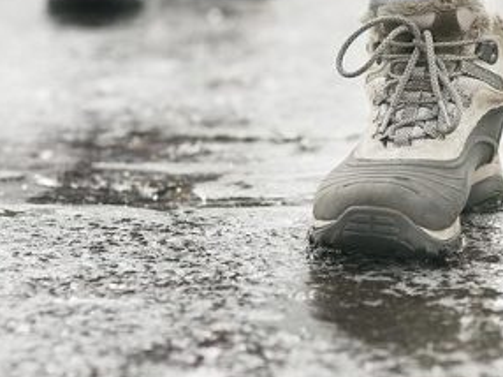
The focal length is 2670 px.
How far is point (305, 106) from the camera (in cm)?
235.1
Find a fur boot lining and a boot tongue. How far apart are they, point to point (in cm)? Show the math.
Fur boot lining: pixel (442, 6), depth ~ 195.5 cm
Boot tongue: pixel (437, 18), depth ~ 196.0 cm
Difference across the image ~ 1.0 cm
Depth difference = 196.0 - 195.5 = 0.5 cm
Distance = sqrt(difference across the image**2 + depth difference**2) = sqrt(1.0**2 + 0.5**2) = 1.1 cm
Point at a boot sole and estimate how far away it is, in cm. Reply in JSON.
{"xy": [403, 229], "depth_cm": 186.1}
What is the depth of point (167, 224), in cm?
196.7
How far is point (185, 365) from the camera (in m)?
1.678
